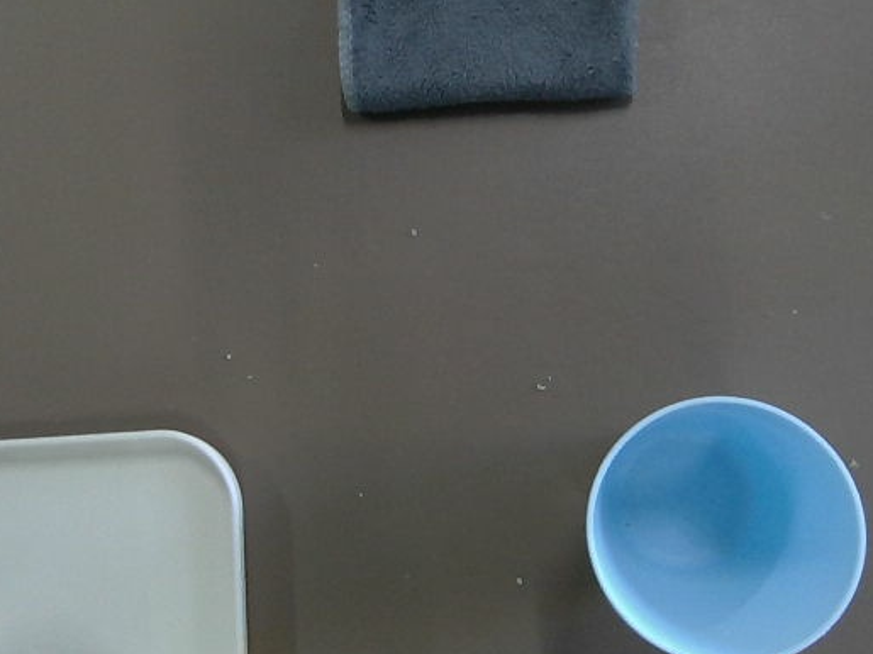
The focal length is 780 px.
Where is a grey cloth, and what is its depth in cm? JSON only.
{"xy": [458, 16], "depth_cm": 32.9}
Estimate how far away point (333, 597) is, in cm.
32.2
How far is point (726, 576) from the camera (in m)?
0.281
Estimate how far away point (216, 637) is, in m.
0.325
